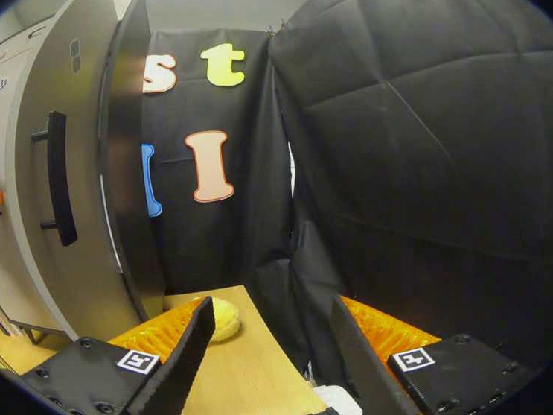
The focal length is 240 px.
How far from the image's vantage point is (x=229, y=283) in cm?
95.0

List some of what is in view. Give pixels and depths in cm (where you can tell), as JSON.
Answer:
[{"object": "wooden table", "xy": [240, 381], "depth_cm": 37.3}, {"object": "shoe cabinet", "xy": [17, 172]}]

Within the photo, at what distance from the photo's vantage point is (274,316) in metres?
0.986

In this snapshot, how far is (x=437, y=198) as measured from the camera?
14.11 inches

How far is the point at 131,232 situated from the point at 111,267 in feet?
0.384

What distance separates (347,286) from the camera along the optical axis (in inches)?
30.65

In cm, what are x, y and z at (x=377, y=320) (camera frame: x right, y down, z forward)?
(5.5, 6.9, 10.8)

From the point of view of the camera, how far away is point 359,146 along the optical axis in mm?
529

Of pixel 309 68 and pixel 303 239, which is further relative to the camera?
pixel 303 239

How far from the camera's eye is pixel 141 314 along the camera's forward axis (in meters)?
0.367

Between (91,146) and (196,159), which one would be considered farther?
(196,159)

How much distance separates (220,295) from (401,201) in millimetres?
677

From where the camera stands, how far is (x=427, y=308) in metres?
0.406

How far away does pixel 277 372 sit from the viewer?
15.63 inches

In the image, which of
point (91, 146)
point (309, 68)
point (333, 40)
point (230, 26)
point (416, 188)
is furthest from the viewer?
point (230, 26)

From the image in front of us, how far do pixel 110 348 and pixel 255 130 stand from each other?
989 mm

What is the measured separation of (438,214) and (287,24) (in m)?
1.031

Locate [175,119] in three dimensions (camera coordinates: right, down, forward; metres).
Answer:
(-0.390, -0.382, 0.805)
